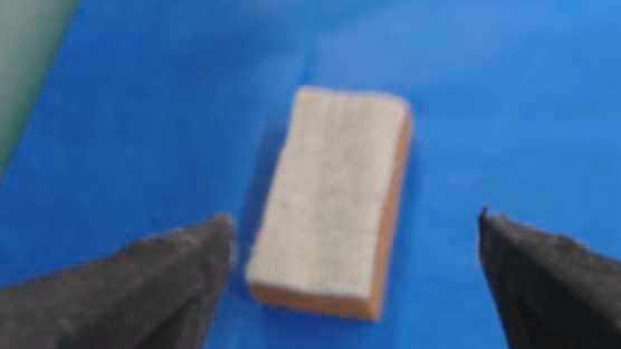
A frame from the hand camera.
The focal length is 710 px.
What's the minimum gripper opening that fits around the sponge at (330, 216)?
It measures about 61 mm.
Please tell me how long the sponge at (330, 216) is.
About 108 mm.
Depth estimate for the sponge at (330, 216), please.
That's 311 mm.
